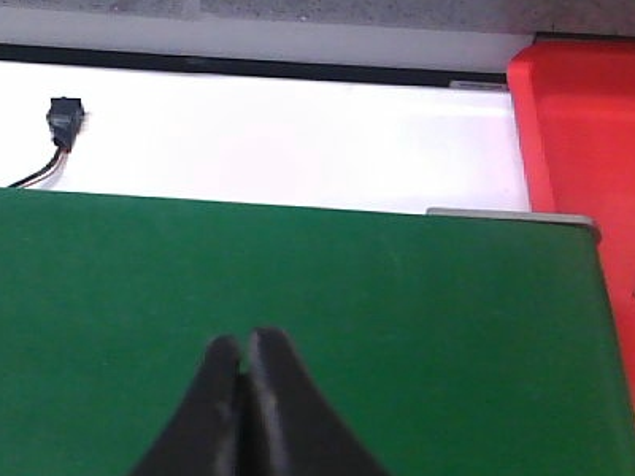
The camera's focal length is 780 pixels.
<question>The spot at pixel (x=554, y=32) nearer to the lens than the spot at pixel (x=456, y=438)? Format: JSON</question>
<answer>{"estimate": false}</answer>
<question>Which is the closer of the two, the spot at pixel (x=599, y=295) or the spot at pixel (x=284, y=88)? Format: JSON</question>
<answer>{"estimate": "spot at pixel (x=599, y=295)"}</answer>
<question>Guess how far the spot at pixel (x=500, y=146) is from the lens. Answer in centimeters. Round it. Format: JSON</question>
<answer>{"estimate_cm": 51}</answer>
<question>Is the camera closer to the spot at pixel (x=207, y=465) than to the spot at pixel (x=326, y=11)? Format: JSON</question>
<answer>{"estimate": true}</answer>
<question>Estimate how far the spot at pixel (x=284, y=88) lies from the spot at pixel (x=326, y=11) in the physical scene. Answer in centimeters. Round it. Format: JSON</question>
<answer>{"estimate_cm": 7}</answer>
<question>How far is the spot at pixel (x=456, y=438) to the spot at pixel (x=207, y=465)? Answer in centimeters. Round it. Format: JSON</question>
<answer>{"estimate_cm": 25}</answer>
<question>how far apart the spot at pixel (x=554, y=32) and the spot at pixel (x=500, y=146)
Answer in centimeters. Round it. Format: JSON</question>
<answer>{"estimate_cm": 8}</answer>
